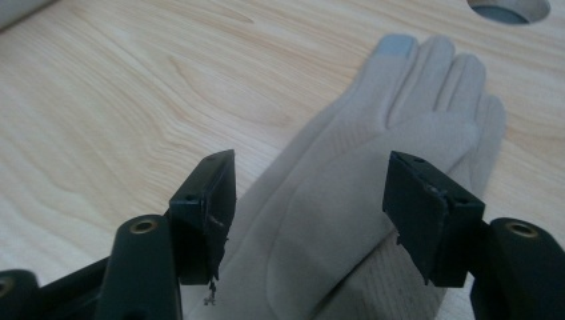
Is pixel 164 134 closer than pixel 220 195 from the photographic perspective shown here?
No

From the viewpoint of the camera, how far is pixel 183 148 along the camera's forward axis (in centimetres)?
15.3

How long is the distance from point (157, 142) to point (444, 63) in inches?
6.45

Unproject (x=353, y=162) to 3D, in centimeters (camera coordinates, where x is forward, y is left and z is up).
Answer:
(11.1, -2.7, -0.1)

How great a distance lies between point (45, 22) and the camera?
0.734 ft

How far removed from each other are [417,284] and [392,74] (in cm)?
11.1

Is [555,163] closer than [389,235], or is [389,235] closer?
[389,235]

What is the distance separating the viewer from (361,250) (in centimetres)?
9.3

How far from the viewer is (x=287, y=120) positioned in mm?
158

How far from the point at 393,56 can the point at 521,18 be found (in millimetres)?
104

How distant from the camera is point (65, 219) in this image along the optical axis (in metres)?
0.137

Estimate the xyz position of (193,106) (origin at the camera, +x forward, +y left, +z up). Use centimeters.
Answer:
(16.8, 5.1, 3.1)

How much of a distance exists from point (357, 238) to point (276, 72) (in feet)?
0.387

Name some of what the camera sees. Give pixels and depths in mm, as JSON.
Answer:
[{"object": "beige knit glove", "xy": [373, 167], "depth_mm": 107}, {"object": "table", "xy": [120, 100], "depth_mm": 175}, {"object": "desk", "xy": [120, 80], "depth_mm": 184}]

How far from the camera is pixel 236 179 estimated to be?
14.2cm

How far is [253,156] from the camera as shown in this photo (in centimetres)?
14.8

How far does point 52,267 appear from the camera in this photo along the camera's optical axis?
126 mm

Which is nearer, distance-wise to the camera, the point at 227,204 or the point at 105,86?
the point at 227,204
